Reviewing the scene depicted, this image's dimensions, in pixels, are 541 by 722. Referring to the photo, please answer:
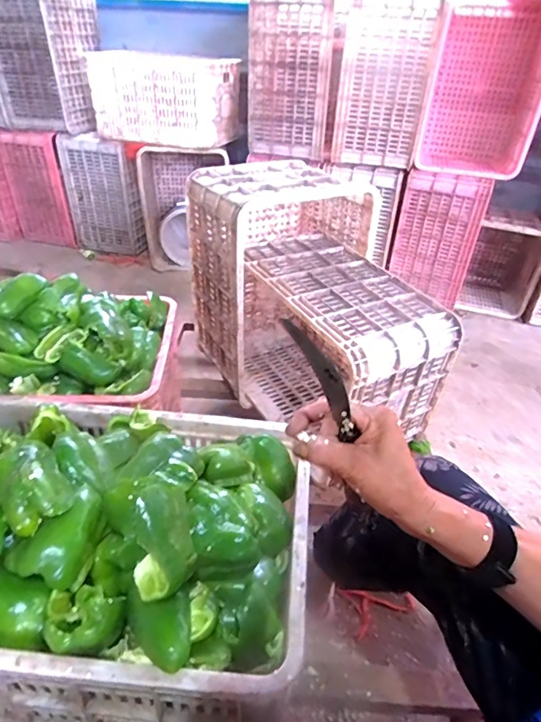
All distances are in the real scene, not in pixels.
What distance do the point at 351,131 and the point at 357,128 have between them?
2.1 cm

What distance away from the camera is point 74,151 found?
1.761 metres

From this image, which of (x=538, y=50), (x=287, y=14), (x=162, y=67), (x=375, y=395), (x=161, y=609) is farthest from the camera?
(x=162, y=67)

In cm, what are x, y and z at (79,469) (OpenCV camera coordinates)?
(-22.9, 13.0, 54.8)

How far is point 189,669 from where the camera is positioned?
412mm

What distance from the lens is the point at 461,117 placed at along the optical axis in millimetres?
1375

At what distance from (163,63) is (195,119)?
186mm

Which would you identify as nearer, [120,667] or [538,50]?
[120,667]

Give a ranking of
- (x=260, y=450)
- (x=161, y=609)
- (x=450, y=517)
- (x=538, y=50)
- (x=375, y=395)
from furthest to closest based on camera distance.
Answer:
(x=538, y=50) > (x=375, y=395) > (x=260, y=450) > (x=161, y=609) > (x=450, y=517)

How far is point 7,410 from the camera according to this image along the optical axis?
700mm

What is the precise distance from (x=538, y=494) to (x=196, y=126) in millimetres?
1491

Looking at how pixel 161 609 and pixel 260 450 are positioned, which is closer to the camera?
pixel 161 609

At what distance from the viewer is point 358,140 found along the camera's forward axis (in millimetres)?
1416

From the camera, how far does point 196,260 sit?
113.0 centimetres

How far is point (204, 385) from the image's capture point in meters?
1.180

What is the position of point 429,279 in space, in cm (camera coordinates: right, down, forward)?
(53.2, -27.3, 153.0)

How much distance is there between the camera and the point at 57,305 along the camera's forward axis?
77.8cm

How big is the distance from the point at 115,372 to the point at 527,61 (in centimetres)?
127.5

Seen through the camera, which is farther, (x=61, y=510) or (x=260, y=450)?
(x=260, y=450)

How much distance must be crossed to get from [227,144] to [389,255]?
71.1cm

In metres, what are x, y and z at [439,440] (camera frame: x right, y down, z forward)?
(0.439, 0.206, 1.189)

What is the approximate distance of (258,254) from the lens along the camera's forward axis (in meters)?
1.039

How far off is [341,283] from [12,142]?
160.9cm
